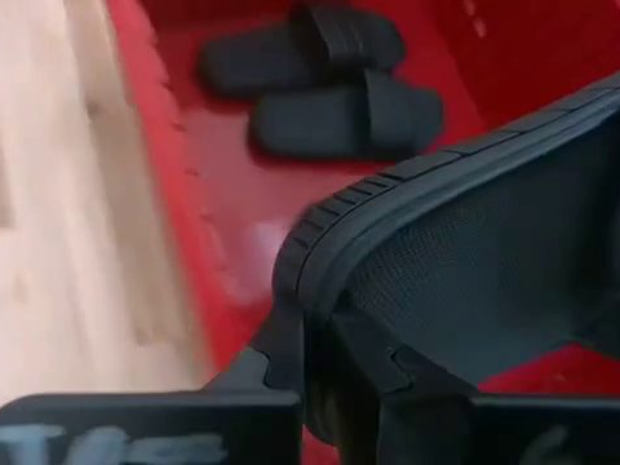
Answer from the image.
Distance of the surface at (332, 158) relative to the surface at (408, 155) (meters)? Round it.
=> 0.09 m
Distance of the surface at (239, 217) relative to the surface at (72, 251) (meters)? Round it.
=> 0.17 m
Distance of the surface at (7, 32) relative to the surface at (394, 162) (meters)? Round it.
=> 0.47 m
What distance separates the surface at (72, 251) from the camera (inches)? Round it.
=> Maybe 16 in.
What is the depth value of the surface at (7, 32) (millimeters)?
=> It's 443 mm away.
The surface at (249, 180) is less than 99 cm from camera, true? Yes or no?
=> Yes
